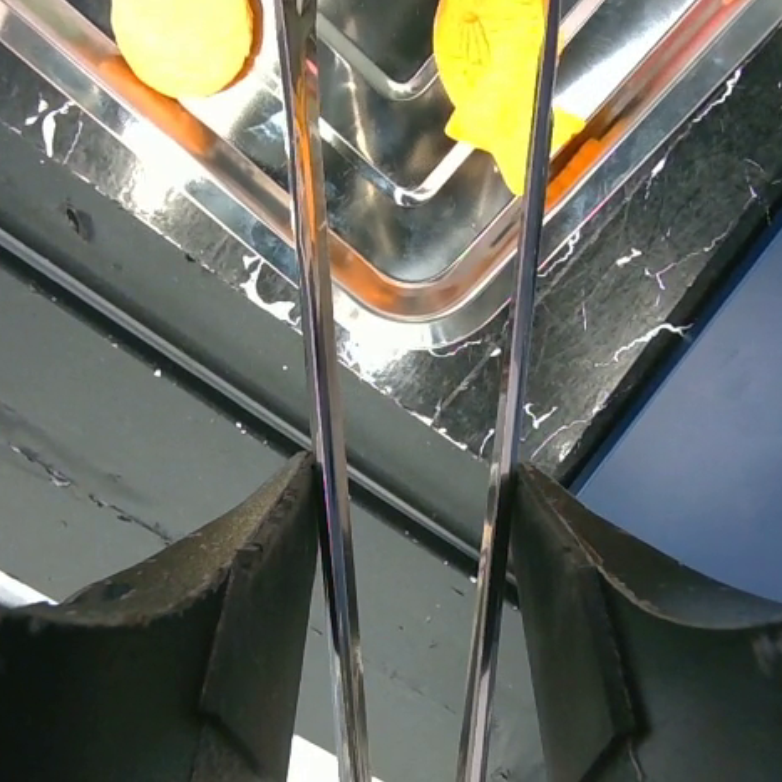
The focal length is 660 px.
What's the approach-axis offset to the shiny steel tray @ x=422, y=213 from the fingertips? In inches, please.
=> ~4.0 inches
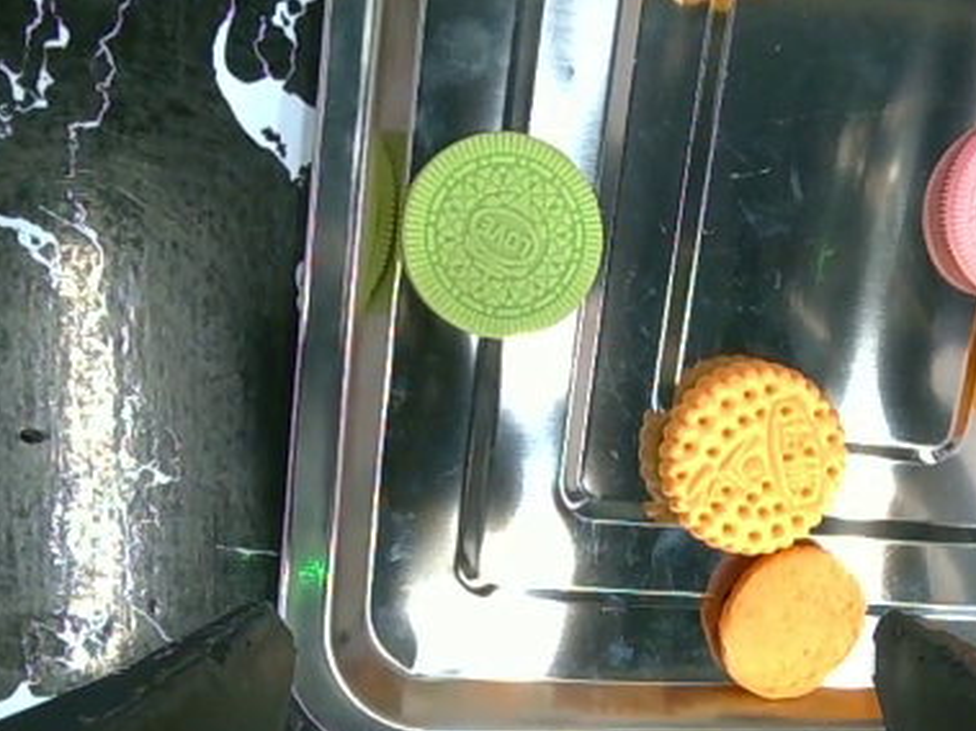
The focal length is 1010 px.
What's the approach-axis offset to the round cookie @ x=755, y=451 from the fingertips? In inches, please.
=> ~3.3 inches
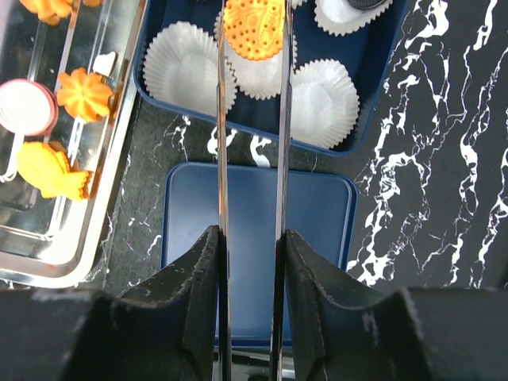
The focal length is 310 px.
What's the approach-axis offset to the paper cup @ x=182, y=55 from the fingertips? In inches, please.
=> ~7.0 inches
